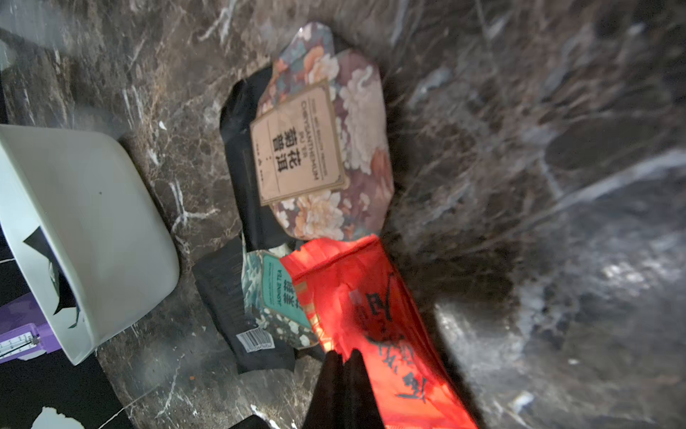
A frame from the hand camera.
Query: How far is the point at (x=587, y=249) away from the point at (x=605, y=299), in millimeters? A rough figure will do. Tell me briefly.
Result: 15 mm or so.
Query: Work out how far the point at (x=463, y=313) is from the point at (x=365, y=305). Answer in millimeters. A rough figure will do. Tell me briefly.
Result: Roughly 38 mm.
Query: Find the depth of the point at (x=625, y=307). Answer in millimeters. A rough figure will do. Answer in a sentence.
Result: I'd say 70 mm.
